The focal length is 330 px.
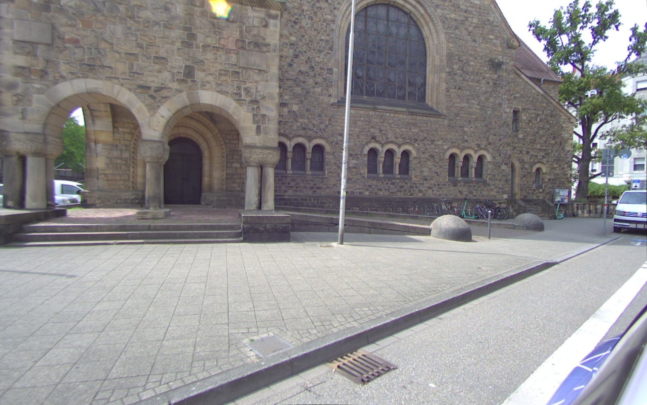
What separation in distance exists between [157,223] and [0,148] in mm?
4260

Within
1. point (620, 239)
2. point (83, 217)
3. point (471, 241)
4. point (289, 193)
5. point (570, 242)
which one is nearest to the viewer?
point (83, 217)

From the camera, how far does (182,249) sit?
707cm

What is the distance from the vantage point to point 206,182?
15.1 m

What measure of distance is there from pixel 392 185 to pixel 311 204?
4.94 meters

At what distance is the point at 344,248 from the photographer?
7.80 m

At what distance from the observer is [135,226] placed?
8.09 metres

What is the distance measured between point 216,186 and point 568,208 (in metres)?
24.1

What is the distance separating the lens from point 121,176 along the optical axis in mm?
13819

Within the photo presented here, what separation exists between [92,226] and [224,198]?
23.2 feet

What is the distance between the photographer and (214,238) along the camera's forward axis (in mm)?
8161

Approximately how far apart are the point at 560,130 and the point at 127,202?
1070 inches

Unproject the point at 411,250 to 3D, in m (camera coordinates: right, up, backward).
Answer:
(2.19, -1.18, -7.90)

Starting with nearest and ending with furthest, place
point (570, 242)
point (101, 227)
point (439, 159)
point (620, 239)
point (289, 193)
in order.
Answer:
1. point (101, 227)
2. point (570, 242)
3. point (620, 239)
4. point (289, 193)
5. point (439, 159)

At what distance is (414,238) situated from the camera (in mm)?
9775

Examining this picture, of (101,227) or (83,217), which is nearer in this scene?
(101,227)

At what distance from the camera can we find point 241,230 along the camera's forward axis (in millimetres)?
8440

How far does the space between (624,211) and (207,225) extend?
17590 mm

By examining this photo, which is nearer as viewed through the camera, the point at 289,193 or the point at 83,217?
the point at 83,217

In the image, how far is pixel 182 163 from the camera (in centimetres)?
1529

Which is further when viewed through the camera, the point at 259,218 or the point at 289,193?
the point at 289,193

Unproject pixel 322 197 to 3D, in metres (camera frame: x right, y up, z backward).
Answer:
(0.21, 0.06, -17.81)

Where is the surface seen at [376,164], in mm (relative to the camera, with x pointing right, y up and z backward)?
(3281, 1895, -19126)
